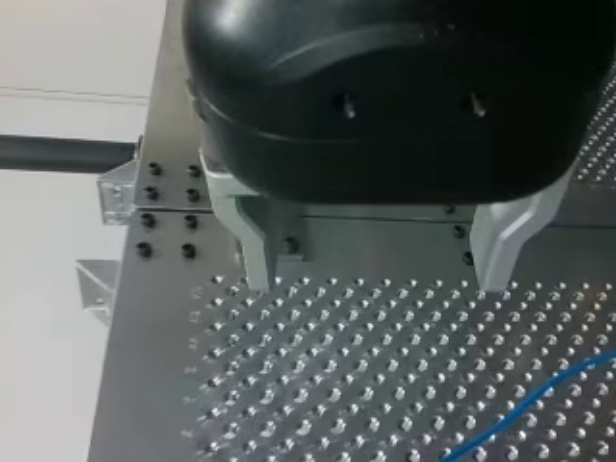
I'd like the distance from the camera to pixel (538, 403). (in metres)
Looking through the camera, pixel (538, 403) is about 0.360 m away.
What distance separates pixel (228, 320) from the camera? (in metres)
The depth of pixel (228, 320) is 0.377 m.
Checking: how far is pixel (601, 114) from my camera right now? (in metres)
From where the picture was taken, pixel (601, 114) is about 0.653 m away.
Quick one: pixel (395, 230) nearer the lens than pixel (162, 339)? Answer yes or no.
no
